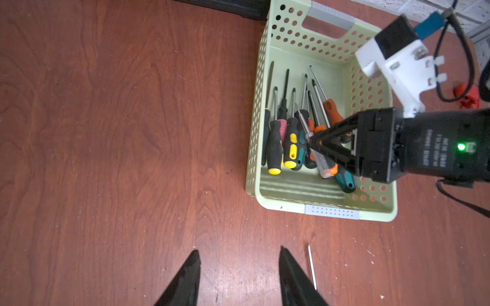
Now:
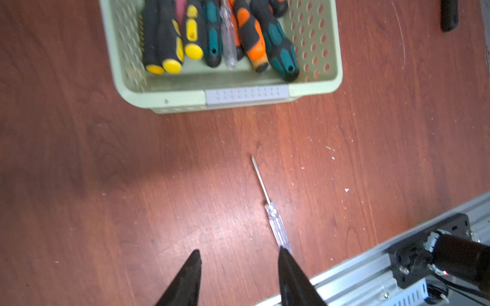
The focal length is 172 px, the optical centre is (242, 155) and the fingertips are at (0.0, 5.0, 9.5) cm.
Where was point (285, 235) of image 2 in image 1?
out of view
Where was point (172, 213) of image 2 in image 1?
[237, 276]
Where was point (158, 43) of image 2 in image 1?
[270, 156]
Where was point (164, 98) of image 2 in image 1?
[280, 205]
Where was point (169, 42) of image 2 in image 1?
[277, 157]
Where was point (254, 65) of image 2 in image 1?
[324, 176]
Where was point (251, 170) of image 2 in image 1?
[304, 256]
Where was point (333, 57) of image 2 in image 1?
[390, 195]
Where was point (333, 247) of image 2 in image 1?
out of view
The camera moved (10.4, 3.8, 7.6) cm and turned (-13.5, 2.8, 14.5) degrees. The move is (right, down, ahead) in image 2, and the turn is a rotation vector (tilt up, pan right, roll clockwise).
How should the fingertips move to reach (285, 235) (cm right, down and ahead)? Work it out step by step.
Same point in image 1: out of view, so can't triangulate
Depth ≈ 24.2 cm
Right of the camera ≈ 6.1 cm
Down from the camera ≈ 10.5 cm
From the fingertips = (right, down, depth) − fingertips = (6.1, 10.5, 24.2) − (0.0, 5.0, 9.5) = (6.1, 5.5, 14.7) cm
If I closed now, would that point be between the fingertips? no
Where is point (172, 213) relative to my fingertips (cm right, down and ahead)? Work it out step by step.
Same point in image 1: (237, 276)
Lens distortion: small
Corrected for the turn = (237, 276) rotated by (13.5, -2.8, -14.5) degrees = (252, 222)
Parallax in x = 252 − 172 = 80 px
Pixels from centre = 252 − 242 = 10 px
Depth = (focal length × move right − pixels from centre × move ahead) / parallax = (172 × 10.4 − 10 × 7.6) / 80 = (1788.8 − 76) / 80 = 1712.8 / 80 = 21.4 cm
Right of the camera ≈ -8.7 cm
Down from the camera ≈ 6.7 cm
From the fingertips = (right, down, depth) − fingertips = (-8.7, 6.7, 21.4) − (0.0, 5.0, 9.5) = (-8.7, 1.7, 11.9) cm
If I closed now, would that point be between the fingertips? no
